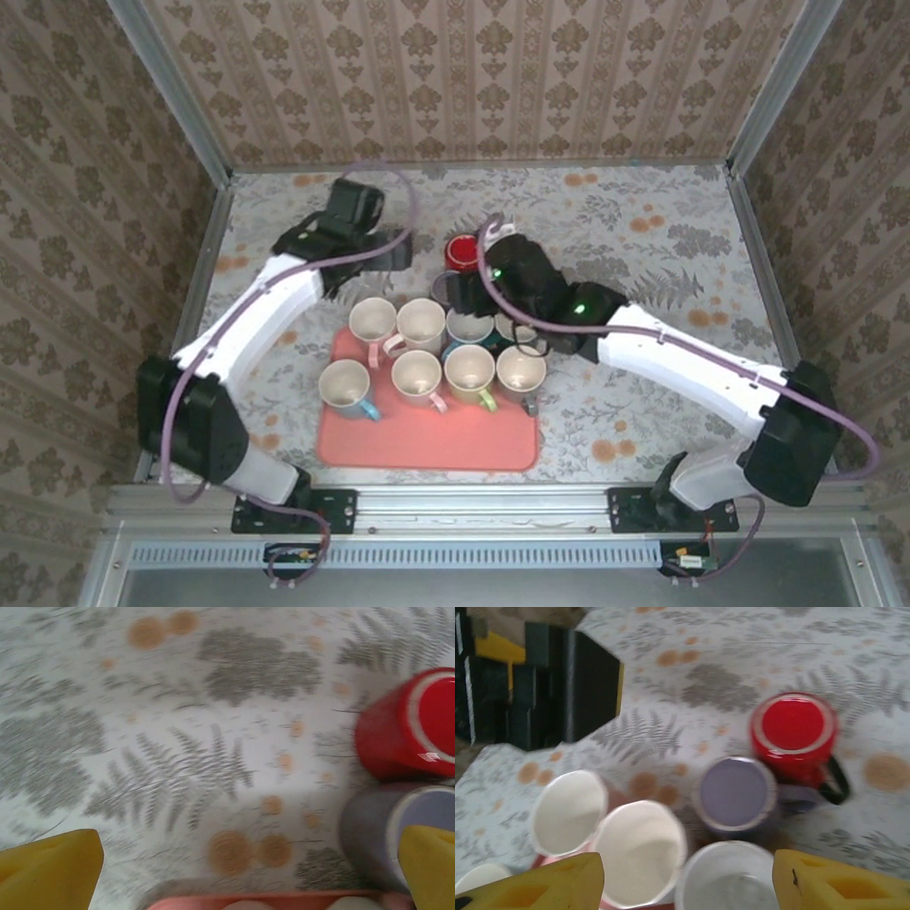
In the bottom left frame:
Laterally, the purple mug seen at (x=380, y=835) lies away from the gripper tips by 8.9 cm right.
To reach the pink tray seen at (x=280, y=904), the hand has to go right.
The lateral move that lines the hand up with the red mug seen at (x=422, y=727) is 12.3 cm right.
To aim directly at the pink tray seen at (x=280, y=904), the end effector must shift, in its own camera frame, down.
